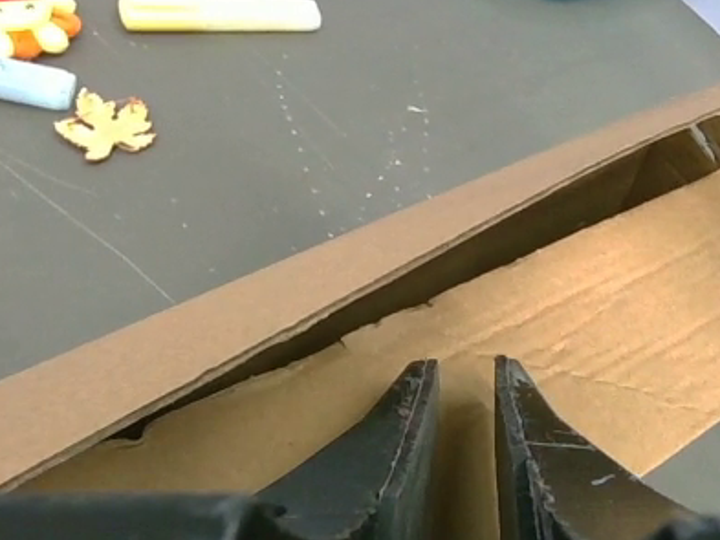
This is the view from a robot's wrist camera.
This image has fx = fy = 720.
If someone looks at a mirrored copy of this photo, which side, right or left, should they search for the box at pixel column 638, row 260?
Left.

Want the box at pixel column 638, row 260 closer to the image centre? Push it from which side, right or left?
Right.

